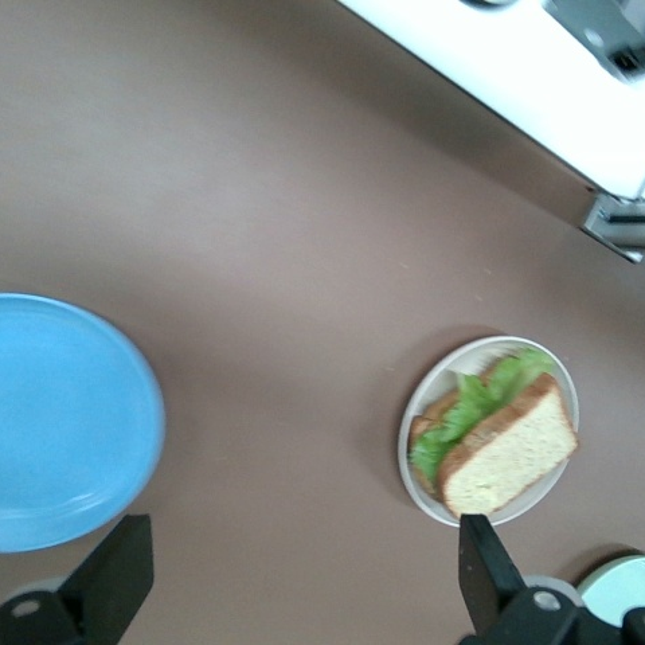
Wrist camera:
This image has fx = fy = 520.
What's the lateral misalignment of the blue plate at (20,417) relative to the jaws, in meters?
Left by 0.236 m

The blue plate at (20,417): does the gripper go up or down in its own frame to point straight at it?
Down

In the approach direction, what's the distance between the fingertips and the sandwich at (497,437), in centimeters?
29.2 cm

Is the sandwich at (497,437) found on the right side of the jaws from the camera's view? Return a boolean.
True

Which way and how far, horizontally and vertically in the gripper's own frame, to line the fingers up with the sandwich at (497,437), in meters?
Right by 0.149 m / down by 0.060 m

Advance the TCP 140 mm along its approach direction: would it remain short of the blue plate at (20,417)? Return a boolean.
True

